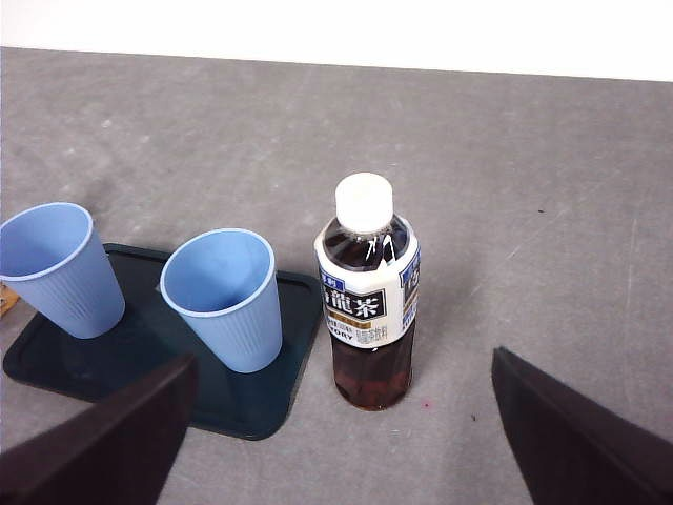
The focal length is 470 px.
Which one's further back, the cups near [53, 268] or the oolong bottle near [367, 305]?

the cups

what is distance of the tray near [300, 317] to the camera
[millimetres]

436 millimeters

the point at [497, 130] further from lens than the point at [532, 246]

yes

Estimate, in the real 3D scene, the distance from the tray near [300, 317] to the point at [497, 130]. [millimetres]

361 millimeters

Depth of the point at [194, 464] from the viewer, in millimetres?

359 millimeters

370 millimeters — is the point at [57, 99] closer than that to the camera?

no

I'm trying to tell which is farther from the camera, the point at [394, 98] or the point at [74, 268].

the point at [394, 98]

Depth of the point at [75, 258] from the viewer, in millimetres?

365 millimeters

